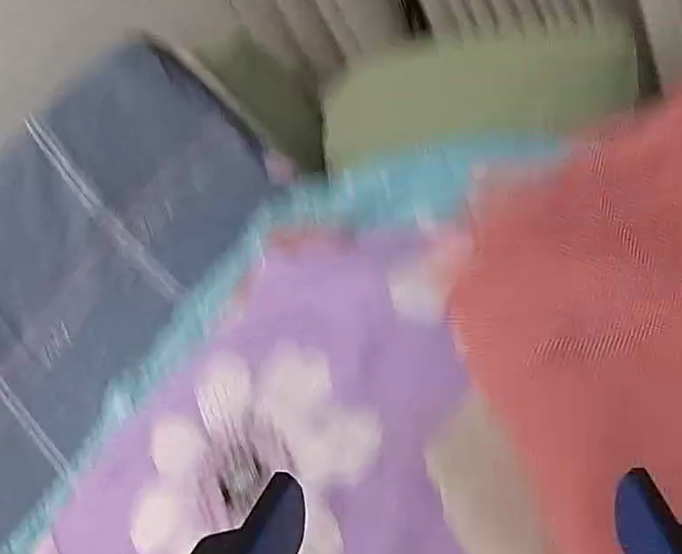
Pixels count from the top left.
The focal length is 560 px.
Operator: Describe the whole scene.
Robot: The tilted, motion-blurred view shows a purple fabric with large pale flowers and a teal border, partly covered by a red cloth on the right. A blue item with pale stripes lies on the left, and green cushion-like shapes sit at the back in front of a pale, ridged surface. Two dark gripper tips show at the bottom edge.
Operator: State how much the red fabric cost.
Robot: Can't tell from the photo.
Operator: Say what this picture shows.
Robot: A blurry view of colorful soft fabrics, including a purple floral one, a red one and a blue one with pale stripes, with green cushion-like shapes behind them.
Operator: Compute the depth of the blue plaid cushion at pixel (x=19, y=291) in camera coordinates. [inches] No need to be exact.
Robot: Roughly 32 inches
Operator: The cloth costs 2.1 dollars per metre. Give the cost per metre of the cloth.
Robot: The cloth costs 2.1 dollars per metre.
